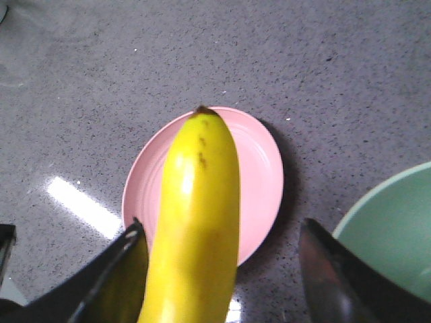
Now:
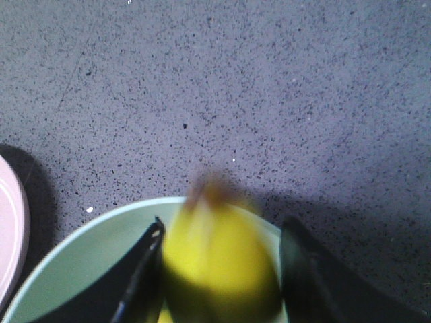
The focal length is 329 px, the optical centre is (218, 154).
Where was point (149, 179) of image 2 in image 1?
[400, 156]
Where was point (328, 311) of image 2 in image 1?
on the gripper
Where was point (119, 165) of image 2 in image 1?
[364, 141]
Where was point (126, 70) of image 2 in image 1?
[369, 56]
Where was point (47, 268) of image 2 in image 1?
[364, 203]
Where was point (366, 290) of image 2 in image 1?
on the gripper
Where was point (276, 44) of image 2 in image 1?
out of view
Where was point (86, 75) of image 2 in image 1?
[326, 60]
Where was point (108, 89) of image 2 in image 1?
[350, 73]
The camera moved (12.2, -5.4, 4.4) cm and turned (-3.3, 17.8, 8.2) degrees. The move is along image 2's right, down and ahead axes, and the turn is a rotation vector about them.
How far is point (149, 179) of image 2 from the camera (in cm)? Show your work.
In image 1: (400, 156)
Lens distortion: small
Without the rotation = (400, 156) rotated by (3.3, -17.8, -8.2) degrees = (281, 121)
Parallax in x = 281 - 149 = 132 px
Pixels from centre = 281 - 218 = 63 px
Depth = (focal length × move right - pixels from centre × move ahead) / parallax = (329 × 12.2 - 63 × 4.4) / 132 = (4013.8 - 277.2) / 132 = 3736.6 / 132 = 28.3 cm
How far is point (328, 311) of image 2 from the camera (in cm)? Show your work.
In image 1: it moves with the camera, so can't triangulate
Estimated depth ≈ 6.5 cm
